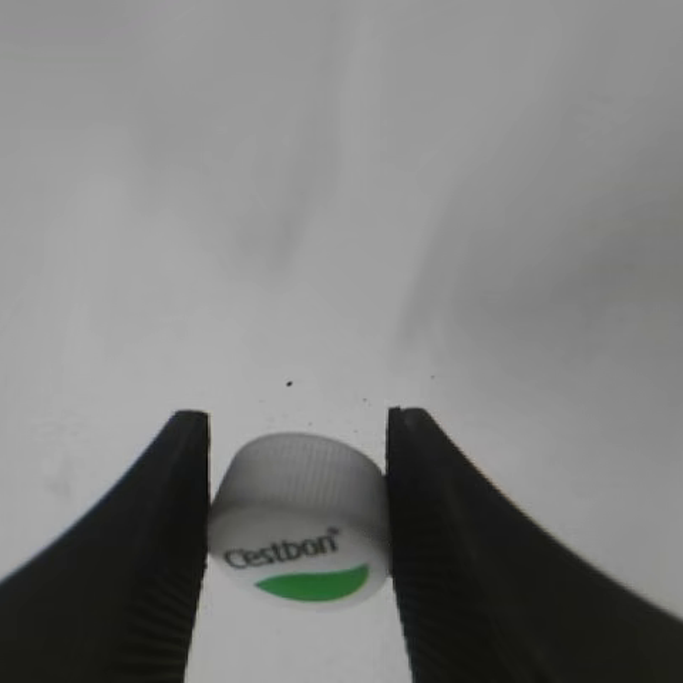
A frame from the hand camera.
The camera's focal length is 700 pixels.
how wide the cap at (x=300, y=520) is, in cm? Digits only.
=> 2.8
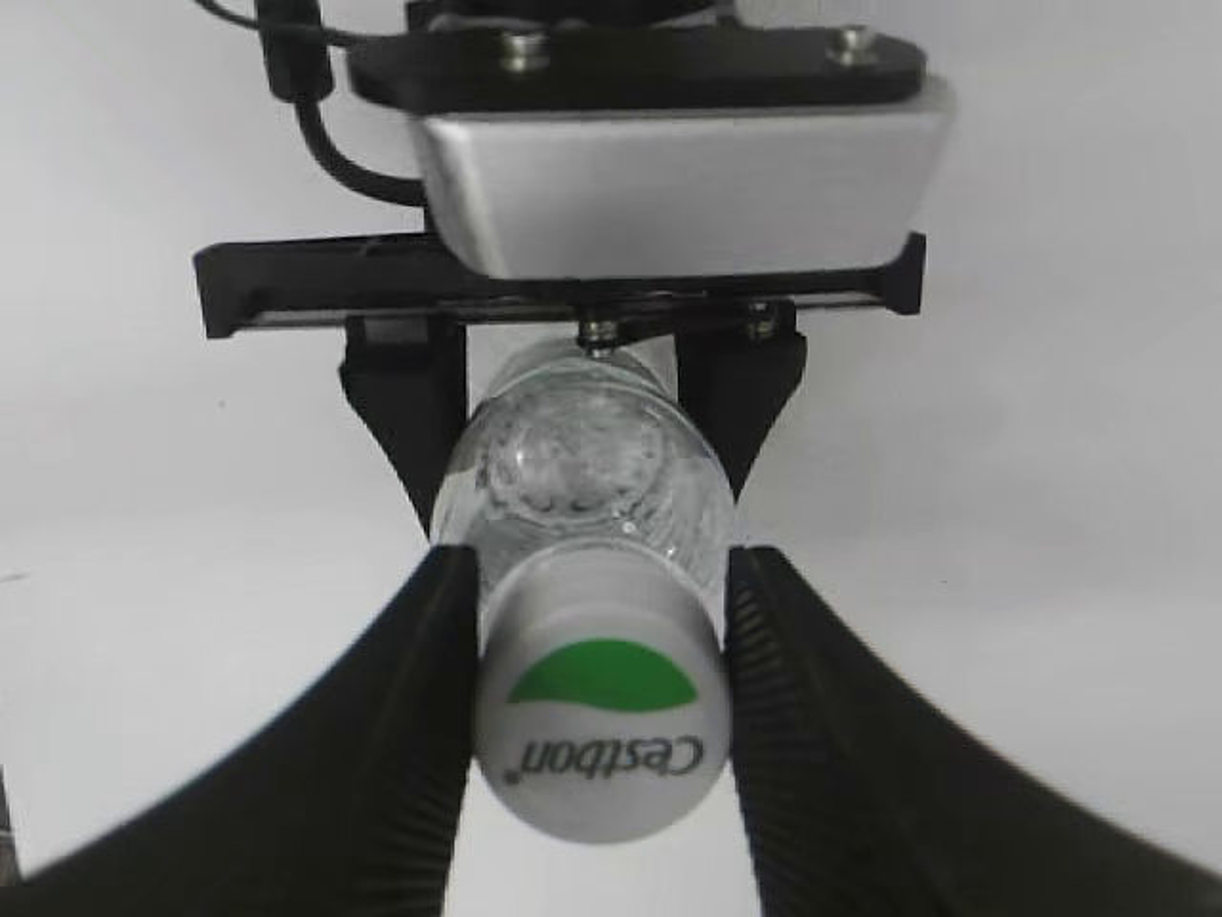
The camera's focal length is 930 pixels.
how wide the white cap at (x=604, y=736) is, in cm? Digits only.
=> 2.7
